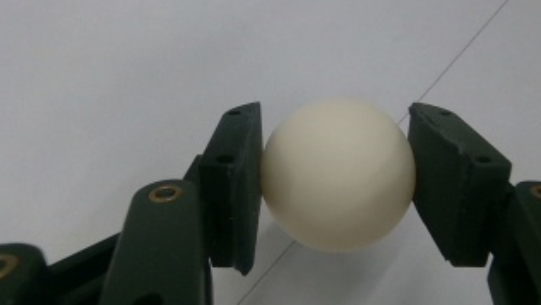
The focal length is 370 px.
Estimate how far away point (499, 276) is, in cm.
7.9
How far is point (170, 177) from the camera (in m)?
0.132
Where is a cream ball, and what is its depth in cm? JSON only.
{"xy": [338, 173], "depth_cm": 8.5}
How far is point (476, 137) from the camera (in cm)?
8.9
